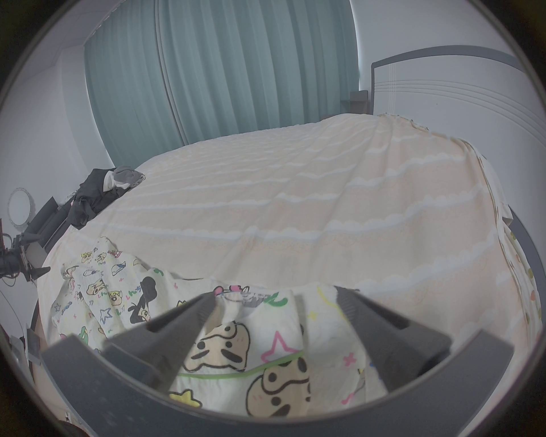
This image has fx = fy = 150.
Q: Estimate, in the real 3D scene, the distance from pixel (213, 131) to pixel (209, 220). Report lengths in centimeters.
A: 142.7
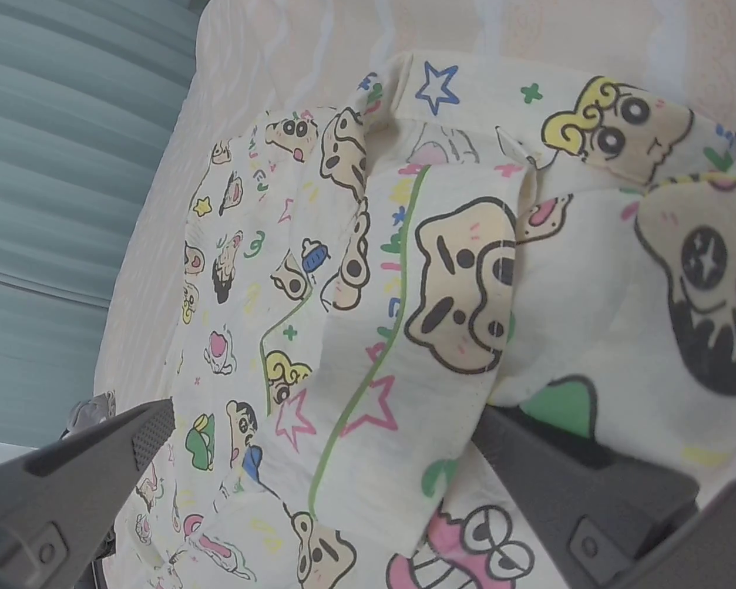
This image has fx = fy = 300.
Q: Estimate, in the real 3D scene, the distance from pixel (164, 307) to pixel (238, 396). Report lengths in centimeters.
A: 28.3
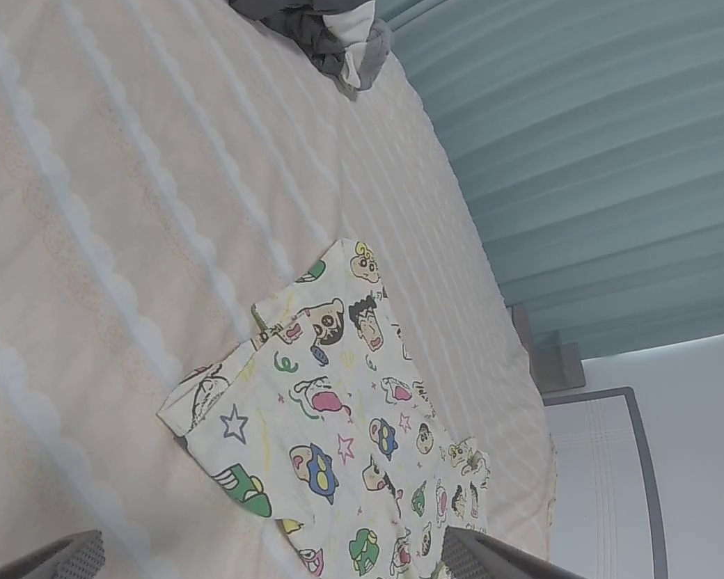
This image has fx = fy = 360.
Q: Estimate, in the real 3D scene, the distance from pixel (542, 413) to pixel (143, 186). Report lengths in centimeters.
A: 115.2
